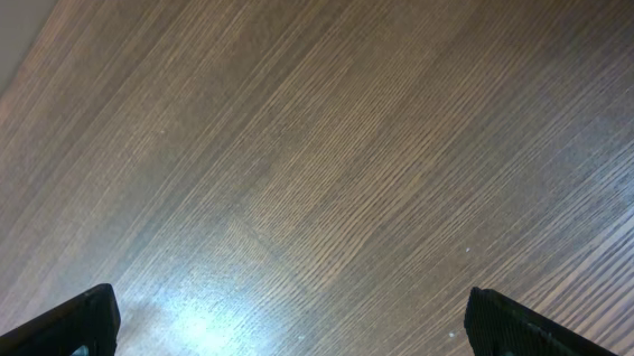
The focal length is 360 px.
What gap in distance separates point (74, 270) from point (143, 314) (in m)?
0.090

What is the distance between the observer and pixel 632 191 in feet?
0.846

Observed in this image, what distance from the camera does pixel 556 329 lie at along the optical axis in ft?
0.235

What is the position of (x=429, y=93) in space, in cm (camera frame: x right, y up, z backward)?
(8.7, 6.6, -28.3)

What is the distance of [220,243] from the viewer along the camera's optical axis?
324mm

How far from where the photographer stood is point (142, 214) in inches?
13.41

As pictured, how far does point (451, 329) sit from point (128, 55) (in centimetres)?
37.4

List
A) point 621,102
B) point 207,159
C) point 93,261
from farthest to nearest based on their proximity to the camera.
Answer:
point 93,261 → point 207,159 → point 621,102

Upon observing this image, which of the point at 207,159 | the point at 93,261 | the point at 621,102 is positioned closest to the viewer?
the point at 621,102

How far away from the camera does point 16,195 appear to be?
373mm

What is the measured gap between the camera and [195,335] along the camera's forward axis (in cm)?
33.2

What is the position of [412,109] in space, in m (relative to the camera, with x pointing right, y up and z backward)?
(0.075, 0.054, -0.286)

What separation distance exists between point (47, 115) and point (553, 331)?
1.464 feet

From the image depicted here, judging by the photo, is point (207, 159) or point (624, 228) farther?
point (207, 159)

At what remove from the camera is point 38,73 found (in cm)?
36.3

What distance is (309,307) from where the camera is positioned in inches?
12.15

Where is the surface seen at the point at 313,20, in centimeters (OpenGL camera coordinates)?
(-0.3, 13.2, -30.0)

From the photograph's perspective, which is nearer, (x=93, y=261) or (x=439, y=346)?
(x=439, y=346)

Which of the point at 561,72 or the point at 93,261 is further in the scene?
the point at 93,261

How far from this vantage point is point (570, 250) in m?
0.267

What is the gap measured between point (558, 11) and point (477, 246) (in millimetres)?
180

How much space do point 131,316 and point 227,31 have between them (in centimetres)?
28.5

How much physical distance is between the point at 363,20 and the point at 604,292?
0.266 metres
